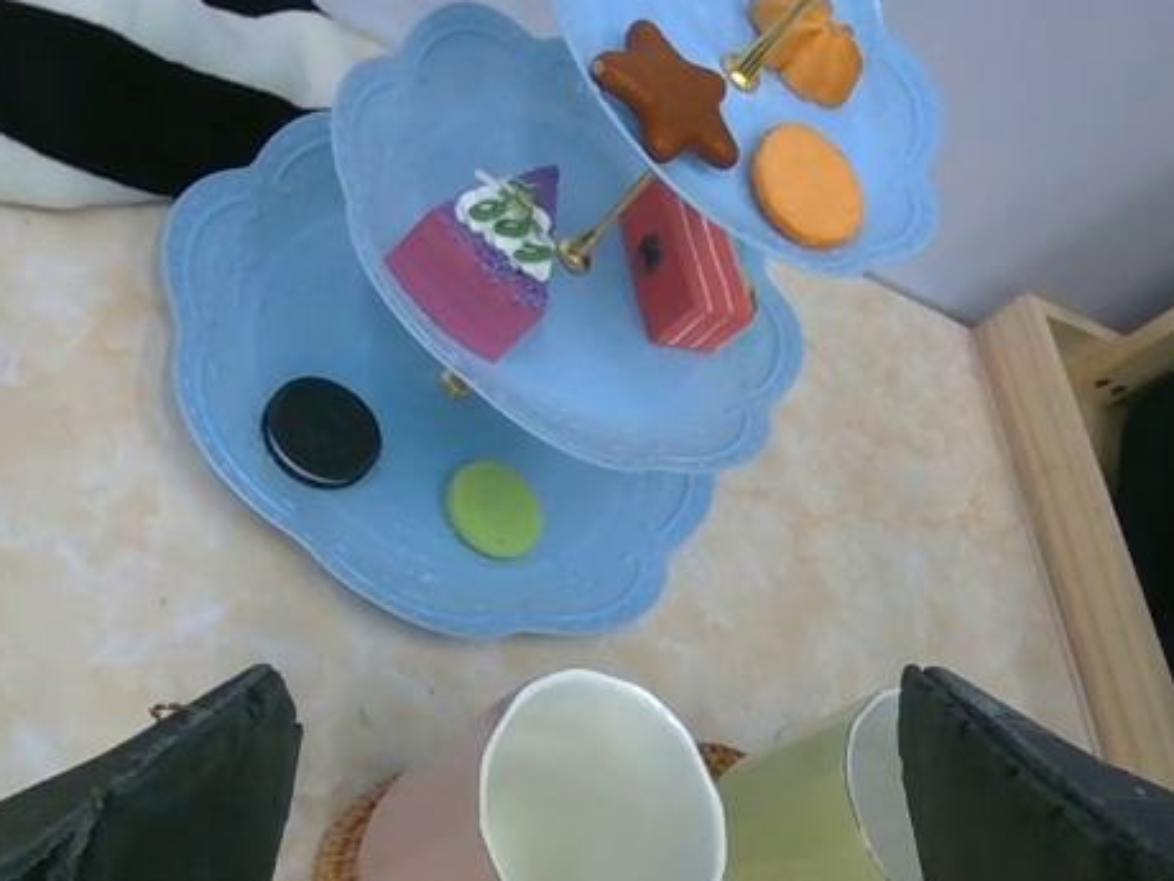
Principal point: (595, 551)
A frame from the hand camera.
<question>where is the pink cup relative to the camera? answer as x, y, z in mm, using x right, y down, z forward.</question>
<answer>[-17, 97, 363]</answer>
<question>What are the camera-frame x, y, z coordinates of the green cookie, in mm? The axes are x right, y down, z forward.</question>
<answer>[-44, -22, 472]</answer>
